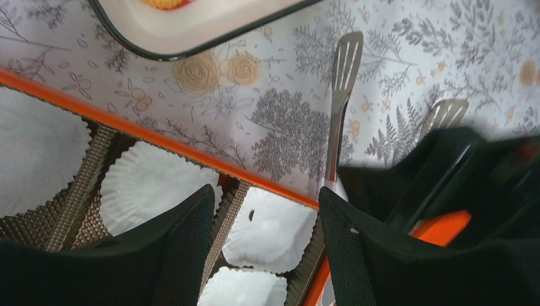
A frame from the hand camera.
[request] left or right of the gripper, the white fluted paper liner near column 151, row 180?
[reply] left
[request] How far forward of the tool tip is the white fluted paper liner near column 151, row 180, along the tool axis? Report lengths in m. Just the number.
[reply] 0.049
